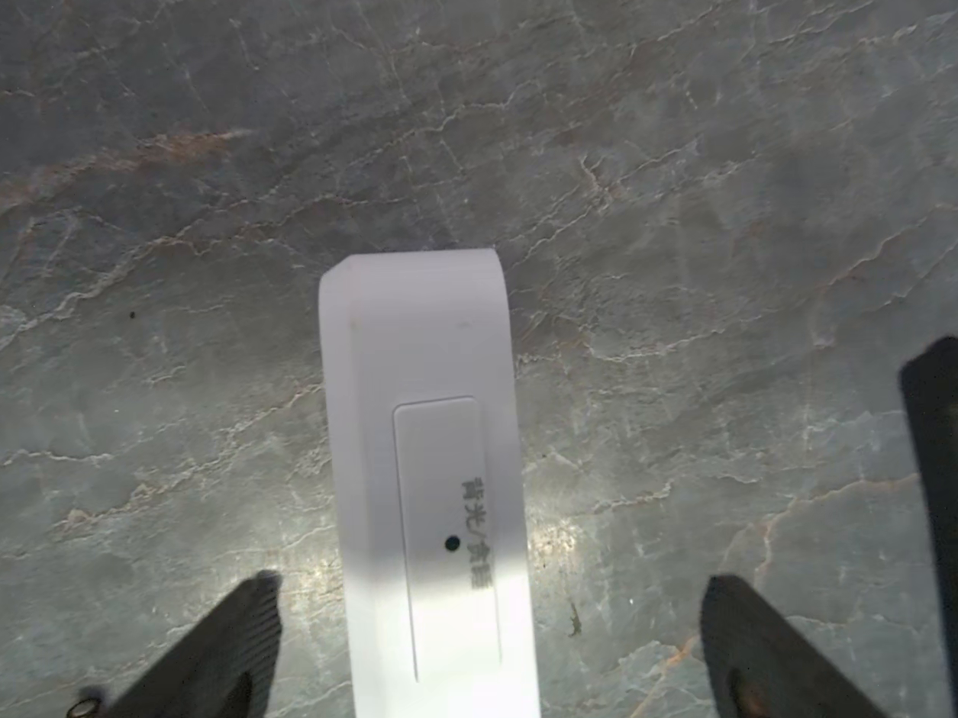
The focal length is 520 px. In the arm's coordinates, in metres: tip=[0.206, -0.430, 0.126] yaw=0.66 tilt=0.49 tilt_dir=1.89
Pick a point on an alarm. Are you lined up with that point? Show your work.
Alarm: pixel (430, 468)
Where the gripper would land: (457, 540)
Gap right in the image ≈ -0.007 m
Gap up in the image ≈ 0.018 m
Image right, in the arm's axes = (cos(yaw), sin(yaw)) = (cos(0.66), sin(0.66)) = (0.790, 0.613)
Image up, in the arm's axes = (-sin(yaw), cos(yaw)) = (-0.613, 0.790)
Move = gap right × image right + gap up × image up = -0.007 × (0.790, 0.613) + 0.018 × (-0.613, 0.790) = (-0.017, 0.010) m
New position = tip + move = (0.206, -0.430) + (-0.017, 0.010) = (0.189, -0.420) m
Length of the move = √((-0.017)² + 0.010²) = 0.01972 m
Lined up (within 0.02 m)? 0.01972 < 0.02, so yes
